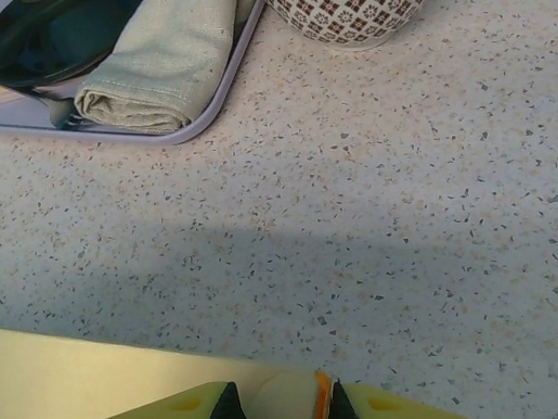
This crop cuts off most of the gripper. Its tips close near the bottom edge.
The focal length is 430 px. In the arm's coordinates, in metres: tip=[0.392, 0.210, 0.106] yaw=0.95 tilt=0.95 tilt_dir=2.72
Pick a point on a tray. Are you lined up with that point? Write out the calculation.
Tray: pixel (18, 117)
Going straight down, the gripper lands at: (283, 405)
Gap right in the image ~ -0.233 m
Gap up in the image ~ 0.226 m
Image right, in the arm's axes = (cos(yaw), sin(yaw)) = (cos(0.95), sin(0.95)) = (0.582, 0.813)
Image up, in the arm's axes = (-sin(yaw), cos(yaw)) = (-0.813, 0.582)
Move = gap right * image right + gap up * image up = -0.233 * (0.582, 0.813) + 0.226 * (-0.813, 0.582) = (-0.319, -0.058) m
Goal = tip + move = (0.392, 0.210) + (-0.319, -0.058) = (0.073, 0.152) m
Length of the move = sqrt((-0.319)**2 + (-0.058)**2) = 0.324 m
Lined up (within 0.02 m)? 0.324 >= 0.02, so no
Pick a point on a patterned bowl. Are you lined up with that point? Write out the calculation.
Patterned bowl: pixel (355, 20)
Going straight down, the gripper lands at: (283, 405)
Gap right in the image ~ 0.027 m
Gap up in the image ~ 0.186 m
Image right, in the arm's axes = (cos(yaw), sin(yaw)) = (cos(0.95), sin(0.95)) = (0.582, 0.813)
Image up, in the arm's axes = (-sin(yaw), cos(yaw)) = (-0.813, 0.582)
Move = gap right * image right + gap up * image up = 0.027 * (0.582, 0.813) + 0.186 * (-0.813, 0.582) = (-0.136, 0.130) m
Goal = tip + move = (0.392, 0.210) + (-0.136, 0.130) = (0.256, 0.340) m
Length of the move = sqrt((-0.136)**2 + 0.130**2) = 0.188 m
Lined up (within 0.02 m)? 0.188 >= 0.02, so no
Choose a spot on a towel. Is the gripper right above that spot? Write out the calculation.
Towel: pixel (160, 75)
Going straight down, the gripper lands at: (283, 405)
Gap right in the image ~ -0.092 m
Gap up in the image ~ 0.200 m
Image right, in the arm's axes = (cos(yaw), sin(yaw)) = (cos(0.95), sin(0.95)) = (0.582, 0.813)
Image up, in the arm's axes = (-sin(yaw), cos(yaw)) = (-0.813, 0.582)
Move = gap right * image right + gap up * image up = -0.092 * (0.582, 0.813) + 0.200 * (-0.813, 0.582) = (-0.216, 0.042) m
Goal = tip + move = (0.392, 0.210) + (-0.216, 0.042) = (0.176, 0.252) m
Length of the move = sqrt((-0.216)**2 + 0.042**2) = 0.220 m
Lined up (within 0.02 m)? 0.220 >= 0.02, so no
